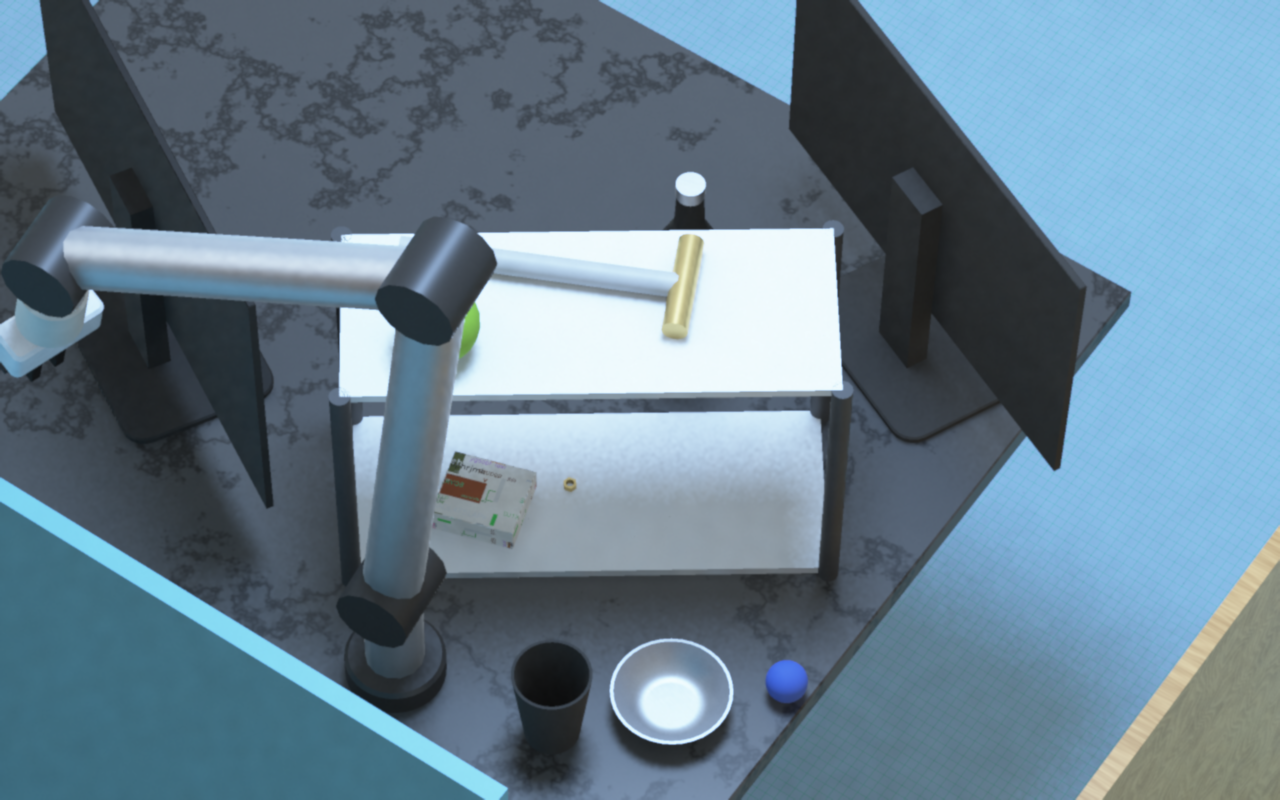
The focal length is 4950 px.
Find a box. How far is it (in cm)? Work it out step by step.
Position in the image: (484, 499)
Endpoints: (474, 538), (494, 461)
Apparent size = √((494 - 474)² + (538 - 461)²) = 80 px
Real size ≈ 8.5 cm
Depth = focal length · real size / apparent size = 4950 · 8.5 / 80 = 525.9 cm
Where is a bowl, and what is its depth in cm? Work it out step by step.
Position in the image: (671, 691)
Endpoints: (610, 691), (732, 691)
Apparent size = 732 - 610 = 122 px
Real size ≈ 12.2 cm
Depth = focal length · real size / apparent size = 4950 · 12.2 / 122 = 495.0 cm
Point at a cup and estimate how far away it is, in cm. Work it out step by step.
Position in the image: (551, 693)
Endpoints: (552, 640), (552, 753)
Apparent size = 753 - 640 = 113 px
Real size ≈ 11.6 cm
Depth = focal length · real size / apparent size = 4950 · 11.6 / 113 = 508.1 cm
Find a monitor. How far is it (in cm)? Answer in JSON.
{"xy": [150, 337], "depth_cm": 515.5}
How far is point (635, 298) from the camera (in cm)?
486.4
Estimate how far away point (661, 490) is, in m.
5.12
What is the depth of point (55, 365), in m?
4.86
